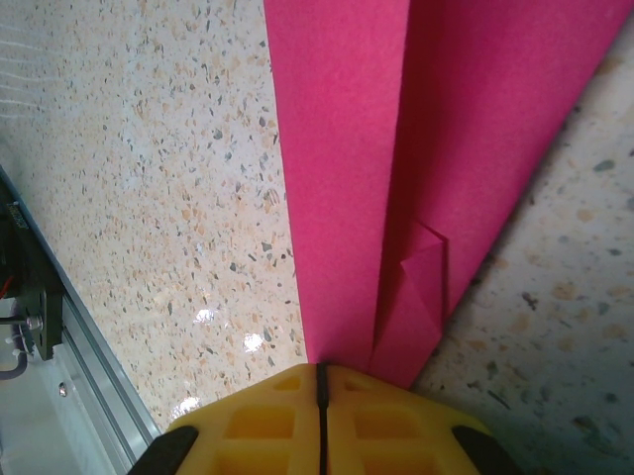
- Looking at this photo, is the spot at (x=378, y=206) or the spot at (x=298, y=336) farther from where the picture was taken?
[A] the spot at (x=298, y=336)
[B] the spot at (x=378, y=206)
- A
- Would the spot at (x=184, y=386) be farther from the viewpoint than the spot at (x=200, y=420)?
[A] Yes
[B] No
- A
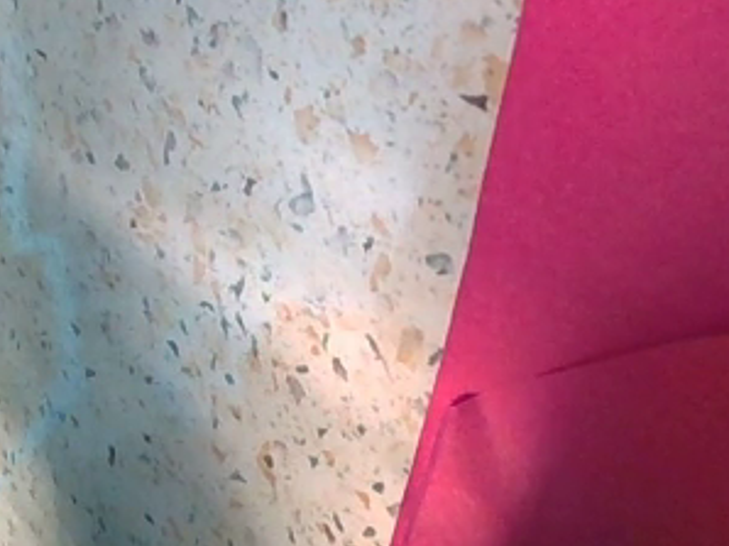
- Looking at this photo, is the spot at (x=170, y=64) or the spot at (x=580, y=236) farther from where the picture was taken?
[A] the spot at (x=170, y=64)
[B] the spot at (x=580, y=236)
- A
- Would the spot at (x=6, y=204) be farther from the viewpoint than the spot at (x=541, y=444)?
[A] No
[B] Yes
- B
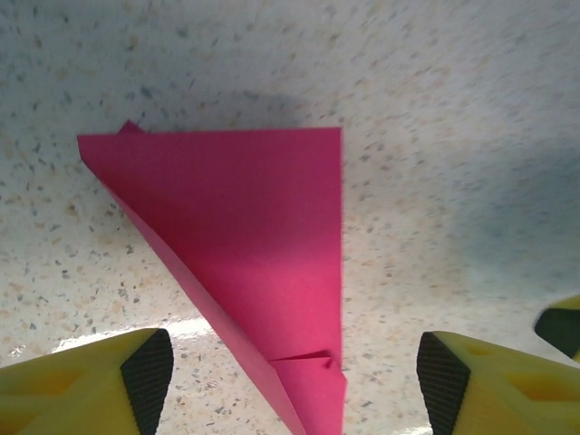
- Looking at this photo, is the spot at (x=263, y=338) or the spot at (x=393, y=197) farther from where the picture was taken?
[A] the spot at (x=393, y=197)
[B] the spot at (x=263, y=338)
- A
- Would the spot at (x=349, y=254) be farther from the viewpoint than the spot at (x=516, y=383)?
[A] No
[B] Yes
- B
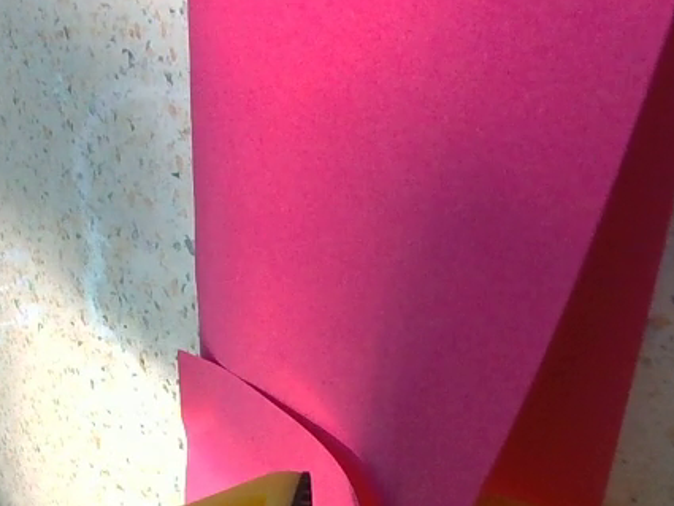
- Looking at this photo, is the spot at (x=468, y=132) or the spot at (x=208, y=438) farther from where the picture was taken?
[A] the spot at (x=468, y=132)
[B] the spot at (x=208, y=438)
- B
